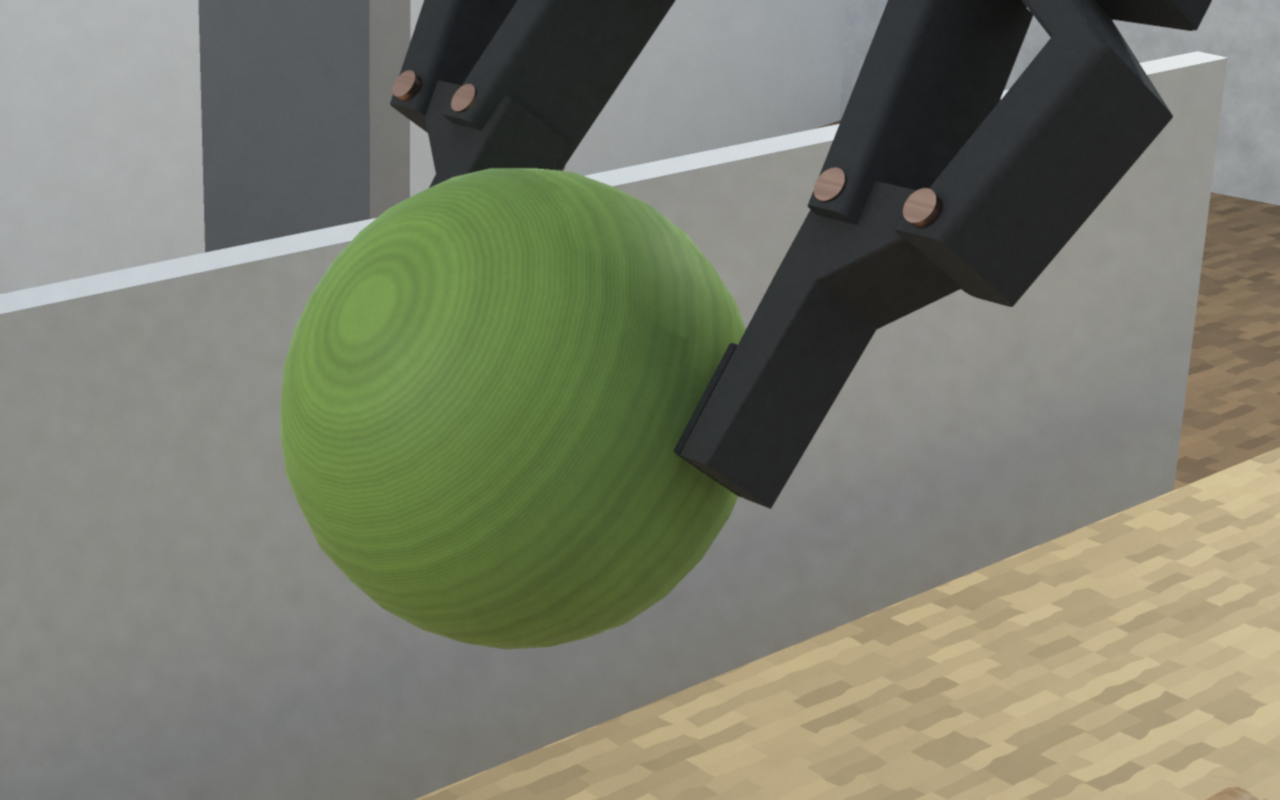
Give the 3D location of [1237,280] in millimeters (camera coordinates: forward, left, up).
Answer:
(3866, -968, 194)

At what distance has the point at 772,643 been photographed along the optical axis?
3.959 ft

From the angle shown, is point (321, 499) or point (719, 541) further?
point (719, 541)

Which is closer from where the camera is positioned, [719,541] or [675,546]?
[675,546]

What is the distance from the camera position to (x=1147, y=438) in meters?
1.40

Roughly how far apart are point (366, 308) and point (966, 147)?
76 millimetres

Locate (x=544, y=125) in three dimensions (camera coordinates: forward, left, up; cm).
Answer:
(34.7, 1.4, 4.0)

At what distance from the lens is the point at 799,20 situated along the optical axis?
15.048 feet

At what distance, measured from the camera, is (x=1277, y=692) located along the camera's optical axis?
1.05m

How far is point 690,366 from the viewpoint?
0.29 metres

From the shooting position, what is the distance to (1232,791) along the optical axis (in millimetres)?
910

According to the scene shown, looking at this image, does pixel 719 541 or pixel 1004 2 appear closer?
pixel 1004 2

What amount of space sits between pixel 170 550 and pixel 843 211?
0.68 m

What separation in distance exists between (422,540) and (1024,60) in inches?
171.70

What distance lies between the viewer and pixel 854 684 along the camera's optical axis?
3.407ft

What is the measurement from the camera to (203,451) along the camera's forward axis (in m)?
0.92

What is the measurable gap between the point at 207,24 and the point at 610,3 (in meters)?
2.37

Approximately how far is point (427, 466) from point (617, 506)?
0.02m

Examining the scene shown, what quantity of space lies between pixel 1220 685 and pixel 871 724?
16.5 cm

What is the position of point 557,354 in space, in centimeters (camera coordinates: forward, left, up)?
(28.4, 1.0, 0.5)

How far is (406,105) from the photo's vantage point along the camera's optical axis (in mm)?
353
